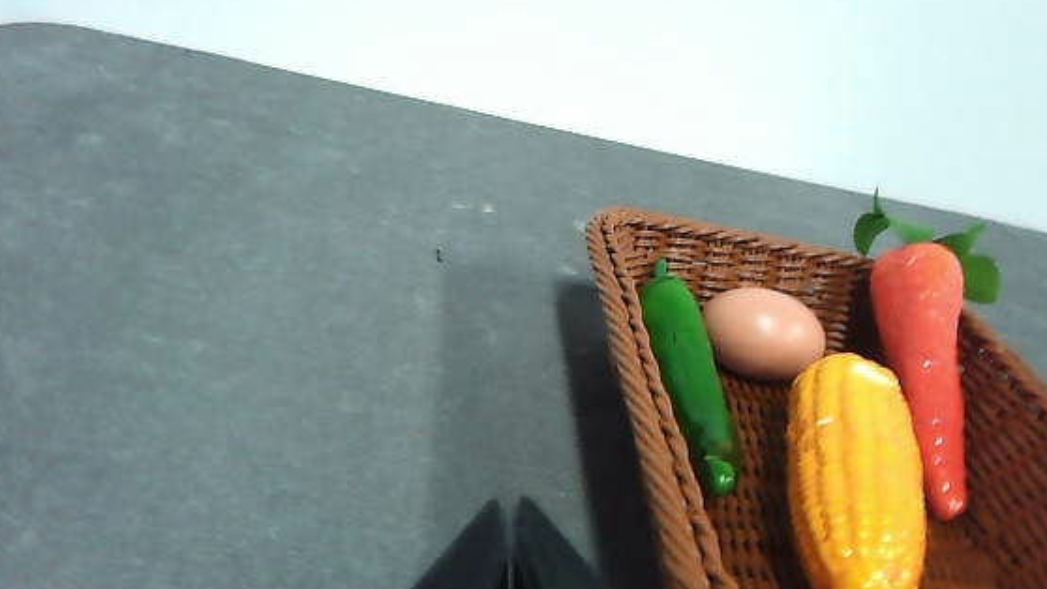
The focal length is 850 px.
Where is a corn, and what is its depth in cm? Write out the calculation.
Pixel: (854, 488)
Edge pixels: (789, 496), (922, 486)
Size in the image = sqrt((922 - 789)^2 + (496 - 486)^2) = 133 px
Physical size: about 4.6 cm
Depth = focal length * physical size / size in the image = 850 * 4.6 / 133 = 29.4 cm
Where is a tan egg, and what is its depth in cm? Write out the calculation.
Pixel: (764, 334)
Edge pixels: (764, 287), (764, 377)
Size in the image = 377 - 287 = 90 px
Physical size: about 4.3 cm
Depth = focal length * physical size / size in the image = 850 * 4.3 / 90 = 40.6 cm
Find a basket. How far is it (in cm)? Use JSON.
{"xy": [672, 499], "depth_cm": 24.6}
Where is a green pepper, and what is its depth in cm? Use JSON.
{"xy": [689, 376], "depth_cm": 35.8}
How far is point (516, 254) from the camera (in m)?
0.515
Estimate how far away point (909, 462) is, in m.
0.307
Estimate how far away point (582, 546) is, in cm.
31.4
